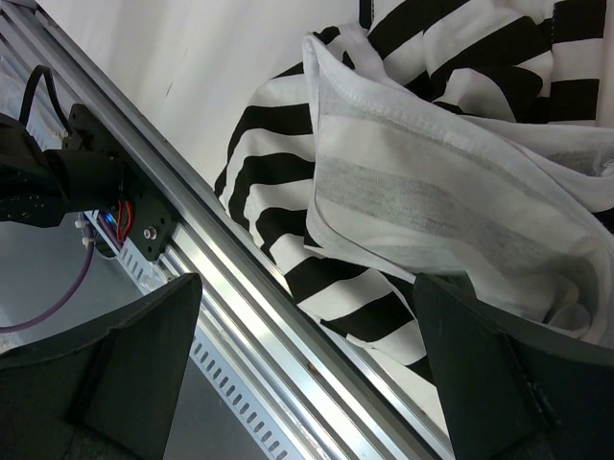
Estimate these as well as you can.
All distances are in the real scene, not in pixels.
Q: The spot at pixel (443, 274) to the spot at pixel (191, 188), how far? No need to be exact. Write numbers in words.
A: Eleven inches
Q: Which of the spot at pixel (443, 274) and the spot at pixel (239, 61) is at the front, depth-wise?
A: The spot at pixel (443, 274)
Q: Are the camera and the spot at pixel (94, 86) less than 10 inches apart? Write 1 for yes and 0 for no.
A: 0
